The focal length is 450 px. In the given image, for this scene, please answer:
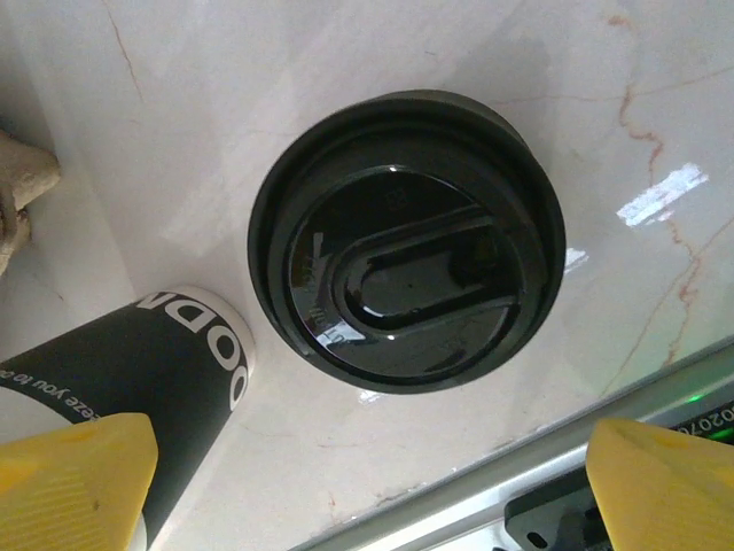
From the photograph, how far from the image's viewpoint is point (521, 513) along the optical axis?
0.689 feet

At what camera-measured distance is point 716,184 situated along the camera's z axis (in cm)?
14.2

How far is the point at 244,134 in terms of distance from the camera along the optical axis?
0.177 meters

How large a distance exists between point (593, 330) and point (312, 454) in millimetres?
150

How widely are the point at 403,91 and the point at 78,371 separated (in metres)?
0.140

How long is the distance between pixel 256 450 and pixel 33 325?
14.4 cm

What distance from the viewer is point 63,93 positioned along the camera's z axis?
19.0cm

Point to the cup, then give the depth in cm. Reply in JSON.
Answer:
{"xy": [137, 385], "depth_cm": 14.7}

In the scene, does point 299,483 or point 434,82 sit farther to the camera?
point 299,483

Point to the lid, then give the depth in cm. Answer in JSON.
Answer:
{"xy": [406, 270], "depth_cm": 11.4}

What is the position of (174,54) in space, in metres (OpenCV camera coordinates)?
(-0.073, -0.085, 0.171)

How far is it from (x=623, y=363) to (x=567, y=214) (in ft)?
0.211

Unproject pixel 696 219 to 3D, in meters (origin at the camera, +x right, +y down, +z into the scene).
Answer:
(0.110, -0.018, 0.147)

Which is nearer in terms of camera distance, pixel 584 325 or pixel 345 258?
pixel 345 258

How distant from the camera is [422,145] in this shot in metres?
0.107

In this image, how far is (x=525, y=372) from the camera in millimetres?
185

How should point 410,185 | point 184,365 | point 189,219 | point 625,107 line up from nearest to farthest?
point 410,185 < point 625,107 < point 184,365 < point 189,219

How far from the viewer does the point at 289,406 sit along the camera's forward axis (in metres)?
0.226

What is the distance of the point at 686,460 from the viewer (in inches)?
2.80
